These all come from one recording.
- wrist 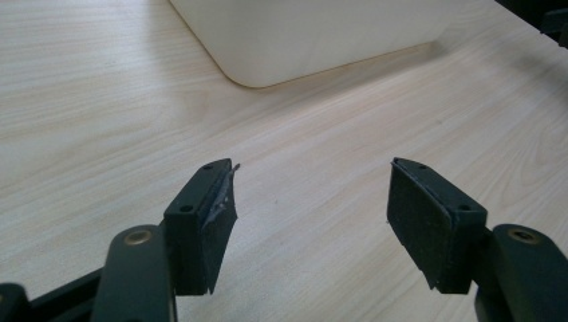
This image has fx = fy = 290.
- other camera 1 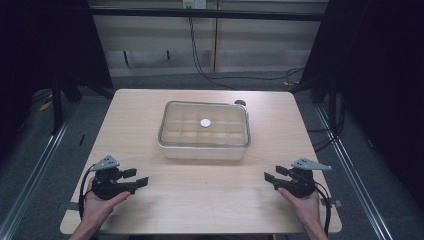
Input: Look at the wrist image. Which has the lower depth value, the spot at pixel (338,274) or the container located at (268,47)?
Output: the spot at pixel (338,274)
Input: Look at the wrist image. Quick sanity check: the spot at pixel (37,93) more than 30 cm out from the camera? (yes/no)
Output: no
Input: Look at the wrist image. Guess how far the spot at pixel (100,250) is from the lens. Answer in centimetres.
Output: 13.6 cm
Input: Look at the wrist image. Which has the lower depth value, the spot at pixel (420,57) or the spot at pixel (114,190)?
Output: the spot at pixel (114,190)
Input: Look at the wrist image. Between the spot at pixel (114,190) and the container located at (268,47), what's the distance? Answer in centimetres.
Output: 12.2 cm
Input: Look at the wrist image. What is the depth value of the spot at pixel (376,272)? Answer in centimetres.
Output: 16.6 cm
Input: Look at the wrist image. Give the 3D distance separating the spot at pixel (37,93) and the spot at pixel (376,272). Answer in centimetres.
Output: 22.5 cm
